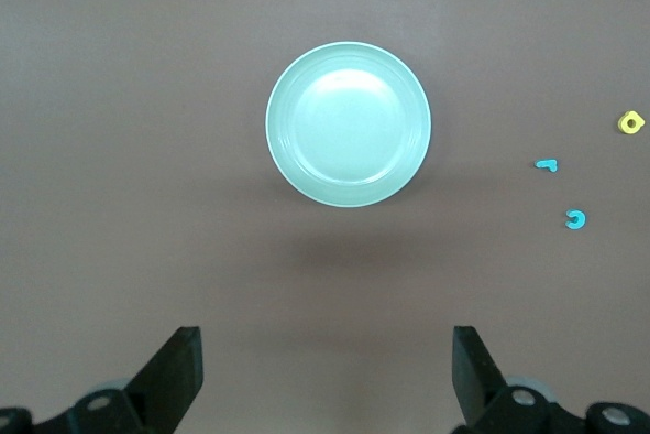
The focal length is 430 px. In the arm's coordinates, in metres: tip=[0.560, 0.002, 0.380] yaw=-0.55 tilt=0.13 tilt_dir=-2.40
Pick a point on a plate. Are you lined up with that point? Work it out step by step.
Plate: pixel (348, 111)
Going straight down, the gripper lands at: (357, 159)
Gap right in the picture ≈ -0.011 m
Gap up in the picture ≈ 0.060 m
Picture right, in the arm's axes = (cos(yaw), sin(yaw)) = (cos(-0.55), sin(-0.55)) = (0.853, -0.523)
Picture up, in the arm's axes = (-sin(yaw), cos(yaw)) = (0.523, 0.853)
Move = gap right × picture right + gap up × picture up = -0.011 × (0.853, -0.523) + 0.060 × (0.523, 0.853) = (0.022, 0.057) m
Target = tip + move = (0.560, 0.002) + (0.022, 0.057) = (0.582, 0.059) m
Distance to move = √(0.022² + 0.057²) = 0.061 m
Lined up (within 0.02 m)? 0.061 ≥ 0.02, so no
